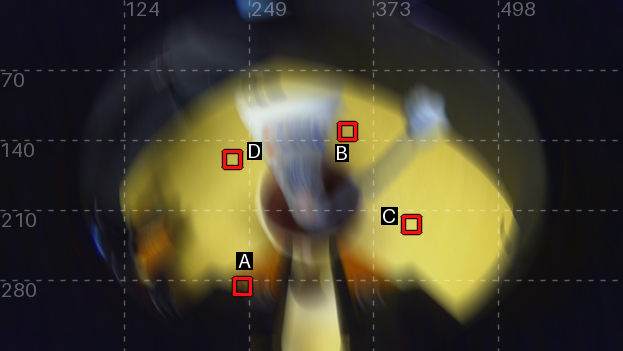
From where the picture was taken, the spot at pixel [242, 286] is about 2.4 inches away.
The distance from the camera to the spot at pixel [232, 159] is 10.4 inches.
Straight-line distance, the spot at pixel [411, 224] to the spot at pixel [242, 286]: 9.2 inches.
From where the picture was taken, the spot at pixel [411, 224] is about 7.7 inches away.
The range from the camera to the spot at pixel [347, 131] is 10.9 inches.
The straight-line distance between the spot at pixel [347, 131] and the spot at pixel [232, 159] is 8.8 inches.
